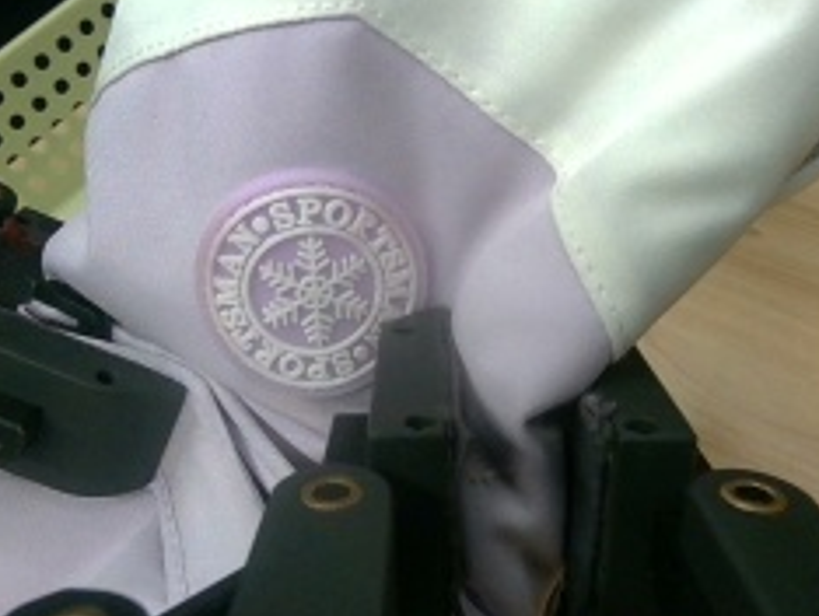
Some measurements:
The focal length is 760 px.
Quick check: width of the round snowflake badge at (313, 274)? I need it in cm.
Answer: roughly 2.3cm
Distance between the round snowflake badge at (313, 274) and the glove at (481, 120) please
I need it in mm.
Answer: Straight line: 27mm.
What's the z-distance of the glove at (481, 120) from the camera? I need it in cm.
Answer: Maybe 8.6cm.
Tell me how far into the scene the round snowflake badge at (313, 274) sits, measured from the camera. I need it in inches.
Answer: Roughly 3.7in.
